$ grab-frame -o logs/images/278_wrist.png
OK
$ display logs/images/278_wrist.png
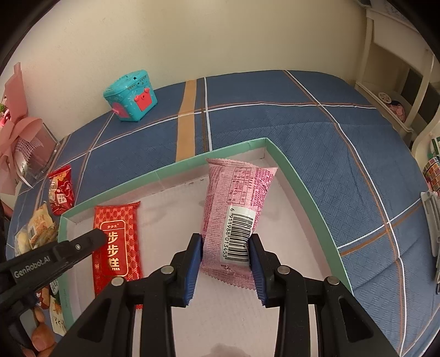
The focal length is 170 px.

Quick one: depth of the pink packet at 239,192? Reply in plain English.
The depth of the pink packet at 239,192 is 123 millimetres.
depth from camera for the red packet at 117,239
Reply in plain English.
In camera coordinates, the red packet at 117,239 has a depth of 146 millimetres.
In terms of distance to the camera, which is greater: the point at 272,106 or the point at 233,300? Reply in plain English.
As for the point at 272,106 and the point at 233,300, the farther away is the point at 272,106.
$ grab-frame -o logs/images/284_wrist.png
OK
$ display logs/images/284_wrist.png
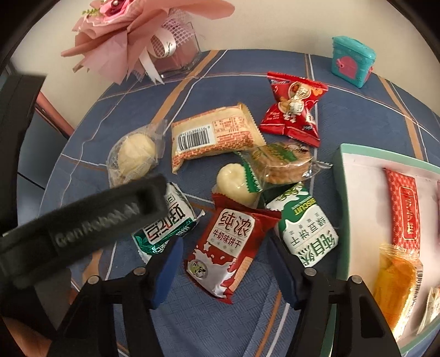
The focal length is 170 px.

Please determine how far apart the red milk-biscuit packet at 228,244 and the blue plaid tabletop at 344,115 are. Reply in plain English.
Between the red milk-biscuit packet at 228,244 and the blue plaid tabletop at 344,115, the distance is 217 millimetres.
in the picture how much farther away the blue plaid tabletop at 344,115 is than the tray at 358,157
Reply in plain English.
The front-to-back separation from the tray at 358,157 back to the blue plaid tabletop at 344,115 is 38 millimetres.
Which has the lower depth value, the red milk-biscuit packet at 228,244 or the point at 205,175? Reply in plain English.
Out of the red milk-biscuit packet at 228,244 and the point at 205,175, closest to the camera is the red milk-biscuit packet at 228,244.
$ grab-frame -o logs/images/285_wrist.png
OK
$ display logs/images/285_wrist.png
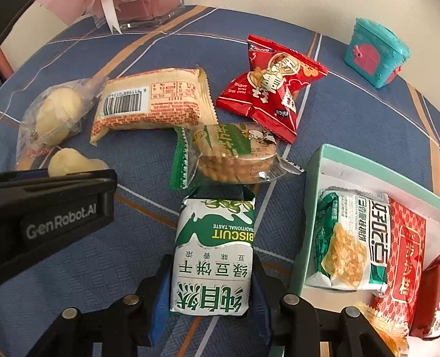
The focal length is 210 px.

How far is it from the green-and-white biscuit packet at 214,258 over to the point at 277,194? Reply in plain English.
The 3D distance between the green-and-white biscuit packet at 214,258 and the point at 277,194 comes to 66 millimetres.
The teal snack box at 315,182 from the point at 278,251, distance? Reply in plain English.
The straight-line distance between the teal snack box at 315,182 and the point at 278,251 is 47 millimetres.
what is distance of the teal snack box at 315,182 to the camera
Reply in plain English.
Relative to the camera, the teal snack box at 315,182 sits at a depth of 115 millimetres.
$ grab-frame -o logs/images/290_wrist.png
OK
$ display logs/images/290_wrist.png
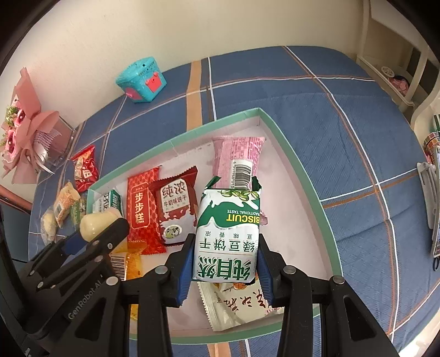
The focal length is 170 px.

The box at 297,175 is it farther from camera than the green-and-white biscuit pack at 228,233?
Yes
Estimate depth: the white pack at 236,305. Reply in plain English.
From where the picture was taken, the white pack at 236,305 is about 129 millimetres away.
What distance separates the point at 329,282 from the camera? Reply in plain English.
From where the picture was taken, the point at 329,282 is about 63 millimetres away.
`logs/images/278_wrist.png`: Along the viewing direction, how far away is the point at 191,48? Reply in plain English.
As far as I can tell, the point at 191,48 is 262 millimetres from the camera.
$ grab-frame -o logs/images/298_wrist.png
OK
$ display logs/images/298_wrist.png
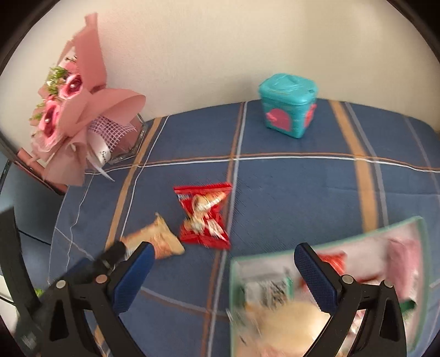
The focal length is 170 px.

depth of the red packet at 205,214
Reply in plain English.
The depth of the red packet at 205,214 is 198 millimetres.
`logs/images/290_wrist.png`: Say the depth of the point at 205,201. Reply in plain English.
The depth at the point at 205,201 is 106 millimetres.
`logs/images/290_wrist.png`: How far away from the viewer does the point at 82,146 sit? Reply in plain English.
As far as I can tell, the point at 82,146 is 324 millimetres from the camera.
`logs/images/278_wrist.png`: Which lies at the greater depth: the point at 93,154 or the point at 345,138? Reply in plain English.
When the point at 93,154 and the point at 345,138 are compared by camera distance, the farther is the point at 93,154.
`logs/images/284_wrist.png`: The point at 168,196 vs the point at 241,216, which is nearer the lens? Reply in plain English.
Of the point at 241,216 and the point at 168,196, the one nearer the lens is the point at 241,216.
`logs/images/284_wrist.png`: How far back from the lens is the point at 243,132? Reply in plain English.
In camera coordinates, the point at 243,132 has a depth of 157 millimetres.
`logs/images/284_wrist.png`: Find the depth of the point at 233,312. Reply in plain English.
Looking through the camera, the point at 233,312 is about 118 millimetres away.
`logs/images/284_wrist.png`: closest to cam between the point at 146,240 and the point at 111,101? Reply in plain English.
From the camera's viewpoint, the closer of the point at 146,240 and the point at 111,101 is the point at 146,240.
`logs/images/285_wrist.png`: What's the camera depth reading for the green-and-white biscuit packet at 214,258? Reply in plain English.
The z-distance from the camera to the green-and-white biscuit packet at 214,258 is 96 millimetres.
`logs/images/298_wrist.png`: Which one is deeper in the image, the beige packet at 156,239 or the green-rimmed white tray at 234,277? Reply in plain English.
Measured from the camera, the farther of the green-rimmed white tray at 234,277 and the beige packet at 156,239 is the beige packet.
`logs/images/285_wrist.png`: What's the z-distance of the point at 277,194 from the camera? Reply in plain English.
Along the camera's viewing axis, the point at 277,194 is 139 millimetres out.
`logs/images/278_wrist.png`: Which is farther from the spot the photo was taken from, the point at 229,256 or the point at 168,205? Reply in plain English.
Between the point at 229,256 and the point at 168,205, the greater distance from the camera belongs to the point at 168,205.
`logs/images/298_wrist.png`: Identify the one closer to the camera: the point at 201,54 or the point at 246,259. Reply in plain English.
Of the two, the point at 201,54 and the point at 246,259, the one nearest the camera is the point at 246,259.
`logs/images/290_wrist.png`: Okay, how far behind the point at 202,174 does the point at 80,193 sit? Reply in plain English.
Along the optical axis, the point at 80,193 is offset behind the point at 202,174 by 56 millimetres.
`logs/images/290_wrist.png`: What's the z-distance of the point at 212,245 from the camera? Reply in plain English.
In camera coordinates, the point at 212,245 has a depth of 99 millimetres.
